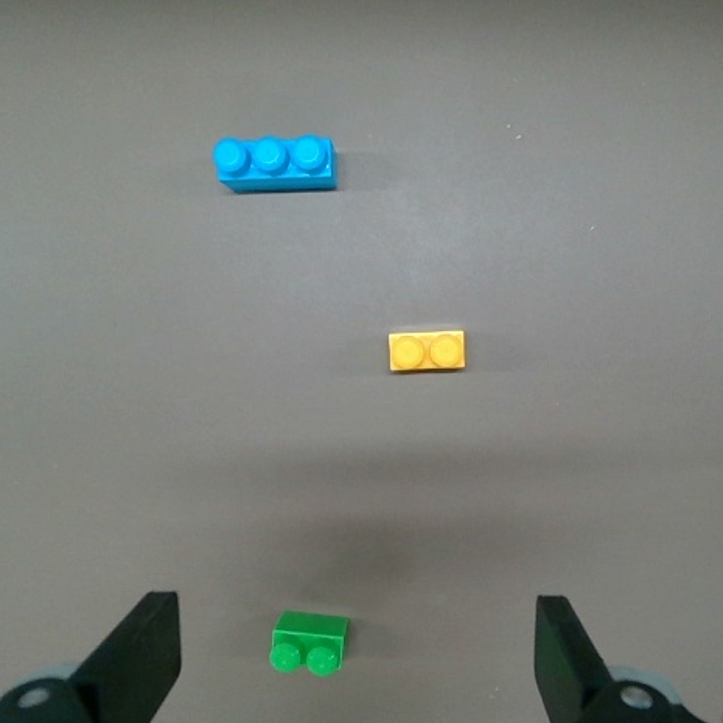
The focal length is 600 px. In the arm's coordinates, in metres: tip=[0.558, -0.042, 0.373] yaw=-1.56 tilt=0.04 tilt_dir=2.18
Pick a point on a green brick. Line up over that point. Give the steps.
Green brick: at (308, 638)
Going straight down, the gripper lands at: (402, 401)
Gap right in the picture ≈ -0.084 m
Gap up in the picture ≈ -0.203 m
Picture right, in the arm's axes = (cos(yaw), sin(yaw)) = (cos(-1.56), sin(-1.56)) = (0.011, -1.000)
Picture up, in the arm's axes = (-sin(yaw), cos(yaw)) = (1.000, 0.011)
Move = gap right × picture right + gap up × picture up = -0.084 × (0.011, -1.000) + (-0.203) × (1.000, 0.011) = (-0.204, 0.082) m
Goal = tip + move = (0.558, -0.042) + (-0.204, 0.082) = (0.354, 0.040) m
Distance to move = √((-0.204)² + 0.082²) = 0.220 m
Lined up to begin with (within 0.02 m)? 0.220 ≥ 0.02, so no
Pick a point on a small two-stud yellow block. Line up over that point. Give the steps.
Small two-stud yellow block: at (415, 350)
Going straight down, the gripper lands at: (402, 401)
Gap right in the picture ≈ 0.014 m
Gap up in the picture ≈ 0.048 m
Picture right, in the arm's axes = (cos(yaw), sin(yaw)) = (cos(-1.56), sin(-1.56)) = (0.011, -1.000)
Picture up, in the arm's axes = (-sin(yaw), cos(yaw)) = (1.000, 0.011)
Move = gap right × picture right + gap up × picture up = 0.014 × (0.011, -1.000) + 0.048 × (1.000, 0.011) = (0.048, -0.013) m
Goal = tip + move = (0.558, -0.042) + (0.048, -0.013) = (0.606, -0.055) m
Distance to move = √(0.048² + (-0.013)²) = 0.050 m
Lined up to begin with (within 0.02 m)? 0.050 ≥ 0.02, so no
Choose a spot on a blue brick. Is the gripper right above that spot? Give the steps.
Blue brick: at (271, 164)
Going straight down, the gripper lands at: (402, 401)
Gap right in the picture ≈ -0.100 m
Gap up in the picture ≈ 0.200 m
Picture right, in the arm's axes = (cos(yaw), sin(yaw)) = (cos(-1.56), sin(-1.56)) = (0.011, -1.000)
Picture up, in the arm's axes = (-sin(yaw), cos(yaw)) = (1.000, 0.011)
Move = gap right × picture right + gap up × picture up = -0.100 × (0.011, -1.000) + 0.200 × (1.000, 0.011) = (0.199, 0.102) m
Goal = tip + move = (0.558, -0.042) + (0.199, 0.102) = (0.757, 0.060) m
Distance to move = √(0.199² + 0.102²) = 0.224 m
Lined up (within 0.02 m)? 0.224 ≥ 0.02, so no
